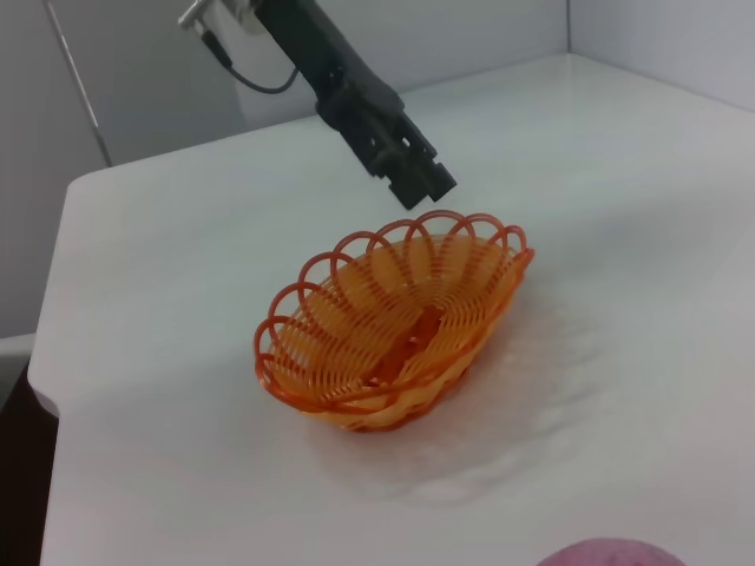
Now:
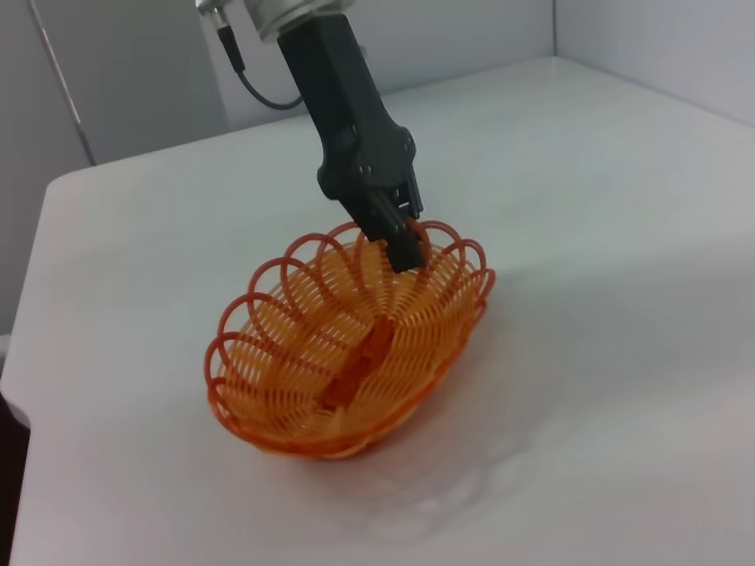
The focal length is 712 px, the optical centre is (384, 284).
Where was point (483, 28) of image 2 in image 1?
[497, 28]
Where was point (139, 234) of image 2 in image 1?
[164, 227]
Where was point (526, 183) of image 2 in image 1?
[549, 171]
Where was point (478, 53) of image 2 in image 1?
[492, 52]
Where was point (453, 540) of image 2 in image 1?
[502, 502]
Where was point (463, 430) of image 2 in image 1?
[503, 400]
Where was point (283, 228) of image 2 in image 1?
[308, 218]
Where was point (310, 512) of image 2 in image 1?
[355, 479]
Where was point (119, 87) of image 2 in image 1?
[137, 90]
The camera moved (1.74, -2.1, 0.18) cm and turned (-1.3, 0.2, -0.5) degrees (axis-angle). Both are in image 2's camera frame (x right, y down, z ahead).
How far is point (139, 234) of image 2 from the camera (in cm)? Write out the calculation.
Same point in image 1: (164, 227)
Lens distortion: small
Without the rotation = (164, 227) rotated by (1.3, -0.2, 0.5) degrees = (161, 209)
Shift in y = 209 - 234 = -25 px
Pixels from centre = 209 - 284 = -75 px
Depth = (focal length * move down - pixels from centre * move ahead) / shift = (712 * (-2.1) - (-75) * 0.18) / (-25) = (-1495.2 - (-13.5)) / (-25) = -1481.7 / (-25) = 59.3 cm
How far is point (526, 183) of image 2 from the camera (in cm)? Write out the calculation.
Same point in image 1: (549, 171)
Lens distortion: small
Without the rotation = (549, 171) rotated by (1.3, -0.2, 0.5) degrees = (548, 156)
Shift in y = 156 - 183 = -27 px
Pixels from centre = 156 - 284 = -128 px
Depth = (focal length * move down - pixels from centre * move ahead) / shift = (712 * (-2.1) - (-128) * 0.18) / (-27) = (-1495.2 - (-23.04)) / (-27) = -1472.16 / (-27) = 54.5 cm
